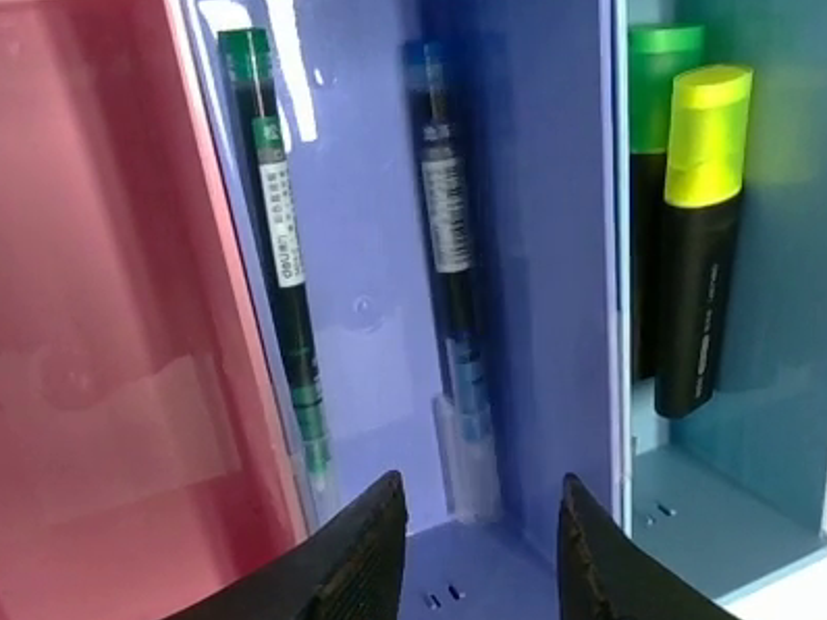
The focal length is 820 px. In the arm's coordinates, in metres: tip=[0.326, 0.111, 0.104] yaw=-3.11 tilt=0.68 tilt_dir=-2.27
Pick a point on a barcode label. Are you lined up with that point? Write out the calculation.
Barcode label: pixel (275, 182)
Going straight down, the gripper lands at: (335, 347)
Error right in the image ≈ -0.015 m
Error up in the image ≈ 0.046 m
Image right, in the arm's axes = (cos(yaw), sin(yaw)) = (cos(-3.11), sin(-3.11)) = (-1.000, -0.032)
Image up, in the arm's axes = (-sin(yaw), cos(yaw)) = (0.032, -1.000)
Move = error right · image right + error up · image up = -0.015 · (-1.000, -0.032) + 0.046 · (0.032, -1.000) = (0.016, -0.046) m
Goal = tip + move = (0.326, 0.111) + (0.016, -0.046) = (0.342, 0.065) m
Distance to move = √(0.016² + (-0.046)²) = 0.049 m
Lined up (within 0.02 m)? 0.049 ≥ 0.02, so no
